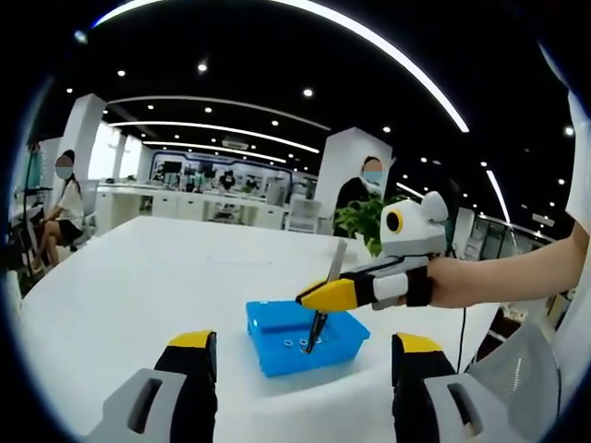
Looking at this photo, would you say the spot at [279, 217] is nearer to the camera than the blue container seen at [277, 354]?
No.
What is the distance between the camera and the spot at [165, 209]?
Roughly 212.5 cm from the viewpoint.
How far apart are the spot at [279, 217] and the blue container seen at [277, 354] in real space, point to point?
Roughly 278.0 cm.
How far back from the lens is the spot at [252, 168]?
Around 488.1 cm.
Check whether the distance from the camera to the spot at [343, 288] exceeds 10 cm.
Yes.
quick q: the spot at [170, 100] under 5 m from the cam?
Yes.
